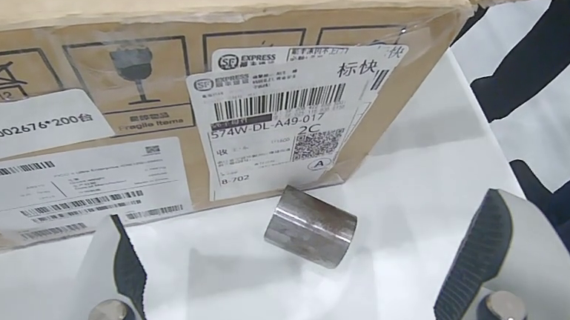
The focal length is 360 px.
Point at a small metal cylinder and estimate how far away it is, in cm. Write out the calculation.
Location: (307, 227)
Edges: (274, 212), (349, 245)
Size in the image = sqrt((349 - 274)^2 + (245 - 212)^2) = 82 px
Actual size: about 4.8 cm
Depth = focal length * actual size / size in the image = 360 * 4.8 / 82 = 21.1 cm
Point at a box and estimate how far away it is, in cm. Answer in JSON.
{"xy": [142, 4], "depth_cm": 8.8}
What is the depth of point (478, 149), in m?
0.292
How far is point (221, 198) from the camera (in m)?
0.217
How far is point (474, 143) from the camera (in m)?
0.293
